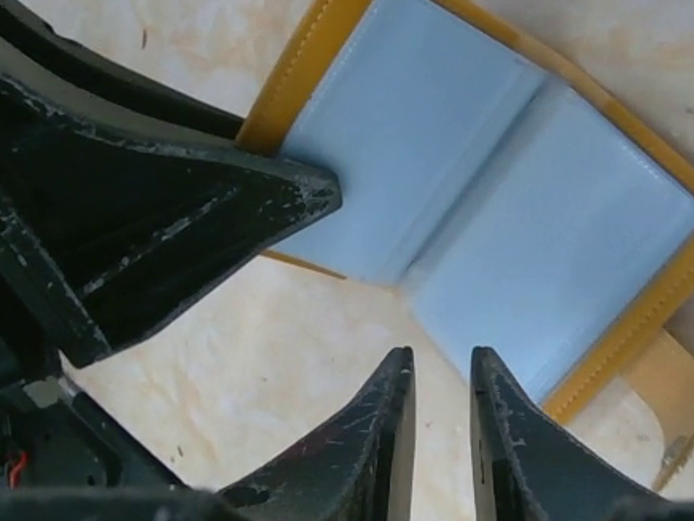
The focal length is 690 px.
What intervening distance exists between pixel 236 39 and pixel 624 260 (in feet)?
0.619

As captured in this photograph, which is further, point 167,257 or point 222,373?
point 222,373

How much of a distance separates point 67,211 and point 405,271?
0.359 feet

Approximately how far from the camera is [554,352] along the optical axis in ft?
0.681

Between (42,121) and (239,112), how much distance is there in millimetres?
149

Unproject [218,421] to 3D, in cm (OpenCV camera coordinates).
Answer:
(-5.7, 7.4, 33.1)

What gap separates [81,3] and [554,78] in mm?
255

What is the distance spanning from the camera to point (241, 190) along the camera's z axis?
19.6 cm

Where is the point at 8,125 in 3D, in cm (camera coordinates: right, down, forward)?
(-6.9, -2.8, 15.6)

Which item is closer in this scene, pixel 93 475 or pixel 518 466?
pixel 518 466

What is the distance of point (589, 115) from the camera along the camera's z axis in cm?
19.4

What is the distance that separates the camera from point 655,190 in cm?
18.5

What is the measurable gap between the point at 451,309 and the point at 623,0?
11.1 centimetres

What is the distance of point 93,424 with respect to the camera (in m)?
0.389

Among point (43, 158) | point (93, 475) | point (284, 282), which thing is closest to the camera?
point (43, 158)

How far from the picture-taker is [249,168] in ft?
0.635

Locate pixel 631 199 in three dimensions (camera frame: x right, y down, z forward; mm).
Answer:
(82, -18, 189)

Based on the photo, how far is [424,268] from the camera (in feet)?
0.770

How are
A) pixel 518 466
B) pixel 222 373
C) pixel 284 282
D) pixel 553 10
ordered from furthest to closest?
pixel 222 373 → pixel 284 282 → pixel 553 10 → pixel 518 466

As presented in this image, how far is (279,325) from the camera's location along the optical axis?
30.1 centimetres

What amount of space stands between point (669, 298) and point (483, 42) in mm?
91

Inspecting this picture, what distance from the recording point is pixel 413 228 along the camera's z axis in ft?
0.743

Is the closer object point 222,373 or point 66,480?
point 222,373
